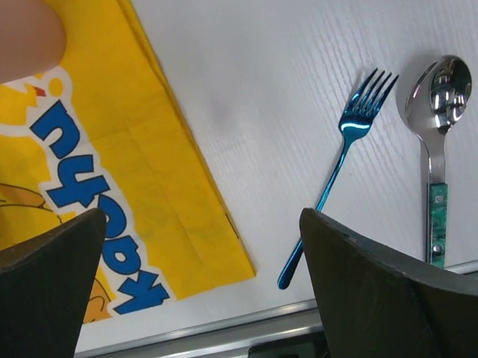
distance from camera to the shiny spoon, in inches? I'd say 8.8 in.
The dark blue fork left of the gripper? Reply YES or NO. NO
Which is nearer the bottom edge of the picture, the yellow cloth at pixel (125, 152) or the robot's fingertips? The robot's fingertips are closer to the bottom edge than the yellow cloth at pixel (125, 152).
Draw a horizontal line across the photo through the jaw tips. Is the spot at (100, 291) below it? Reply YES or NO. YES.
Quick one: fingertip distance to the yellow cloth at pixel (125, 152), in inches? 6.7 in from the fingertips.
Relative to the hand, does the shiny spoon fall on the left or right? My answer: right.
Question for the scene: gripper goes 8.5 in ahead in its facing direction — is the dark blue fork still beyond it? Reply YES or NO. NO
